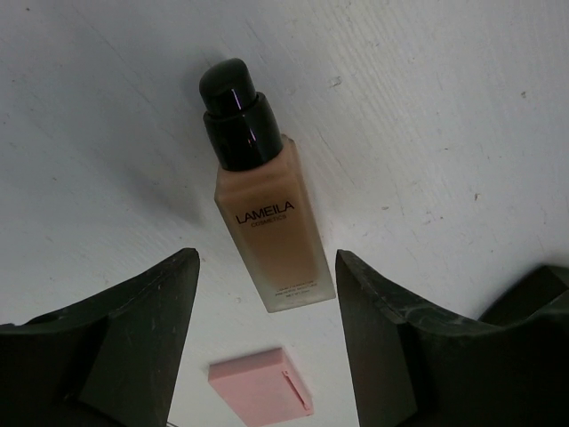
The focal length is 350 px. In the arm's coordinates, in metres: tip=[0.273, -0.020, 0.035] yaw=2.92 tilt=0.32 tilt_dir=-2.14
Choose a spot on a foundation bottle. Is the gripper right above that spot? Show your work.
Foundation bottle: pixel (267, 222)
Spot straight below the gripper: (265, 256)
Gap right in the picture ~ 0.000 m
Gap up in the picture ~ 0.026 m
Picture right, in the arm's axes = (cos(yaw), sin(yaw)) = (cos(2.92), sin(2.92)) = (-0.976, 0.220)
Picture up, in the arm's axes = (-sin(yaw), cos(yaw)) = (-0.220, -0.976)
Move = gap right * picture right + gap up * picture up = 0.000 * (-0.976, 0.220) + 0.026 * (-0.220, -0.976) = (-0.006, -0.025) m
Target = tip + move = (0.273, -0.020) + (-0.006, -0.025) = (0.267, -0.045) m
Length of the move = sqrt((-0.006)**2 + (-0.025)**2) = 0.026 m
Lined up (within 0.02 m)? 0.026 >= 0.02, so no
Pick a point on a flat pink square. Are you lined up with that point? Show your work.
Flat pink square: pixel (260, 389)
Spot straight below the gripper: (265, 256)
Gap right in the picture ~ -0.005 m
Gap up in the picture ~ -0.130 m
Picture right, in the arm's axes = (cos(yaw), sin(yaw)) = (cos(2.92), sin(2.92)) = (-0.976, 0.220)
Picture up, in the arm's axes = (-sin(yaw), cos(yaw)) = (-0.220, -0.976)
Move = gap right * picture right + gap up * picture up = -0.005 * (-0.976, 0.220) + (-0.130) * (-0.220, -0.976) = (0.033, 0.126) m
Target = tip + move = (0.273, -0.020) + (0.033, 0.126) = (0.306, 0.106) m
Length of the move = sqrt(0.033**2 + 0.126**2) = 0.130 m
Lined up (within 0.02 m)? 0.130 >= 0.02, so no
